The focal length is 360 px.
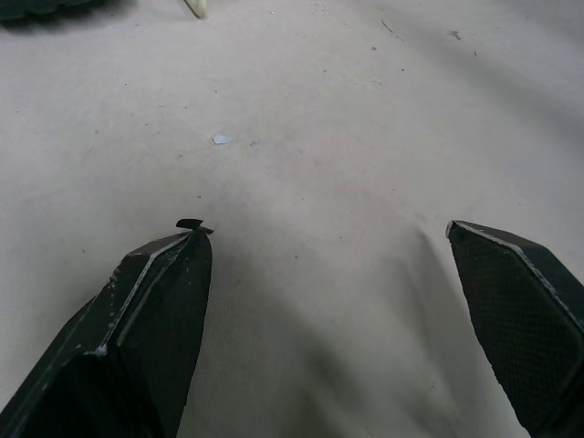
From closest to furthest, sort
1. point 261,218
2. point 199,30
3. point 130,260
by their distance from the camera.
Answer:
1. point 130,260
2. point 261,218
3. point 199,30

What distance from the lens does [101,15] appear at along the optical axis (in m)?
0.148

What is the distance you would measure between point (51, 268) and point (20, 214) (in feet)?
0.068

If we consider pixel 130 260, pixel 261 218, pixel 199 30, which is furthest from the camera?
pixel 199 30

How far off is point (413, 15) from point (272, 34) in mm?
74

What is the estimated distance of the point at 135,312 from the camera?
0.198 feet

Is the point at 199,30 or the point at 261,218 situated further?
the point at 199,30

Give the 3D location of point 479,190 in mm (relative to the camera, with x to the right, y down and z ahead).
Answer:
(64, -8, 125)

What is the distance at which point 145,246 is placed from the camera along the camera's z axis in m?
0.079

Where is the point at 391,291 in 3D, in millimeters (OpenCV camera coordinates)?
(27, 22, 103)

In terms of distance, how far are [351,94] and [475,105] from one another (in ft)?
0.171

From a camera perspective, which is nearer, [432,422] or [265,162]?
[432,422]

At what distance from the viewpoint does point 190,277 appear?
8.1 centimetres

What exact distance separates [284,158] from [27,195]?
7.9 cm

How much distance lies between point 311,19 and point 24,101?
121mm

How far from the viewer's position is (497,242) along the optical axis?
0.078m

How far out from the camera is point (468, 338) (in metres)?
0.097

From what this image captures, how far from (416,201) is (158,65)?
109 mm

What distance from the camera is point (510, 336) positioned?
0.073 metres

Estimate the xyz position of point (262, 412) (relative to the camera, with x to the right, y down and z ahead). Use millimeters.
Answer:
(-8, 47, 84)

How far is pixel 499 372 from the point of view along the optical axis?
0.077m

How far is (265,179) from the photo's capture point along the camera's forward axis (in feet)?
0.387
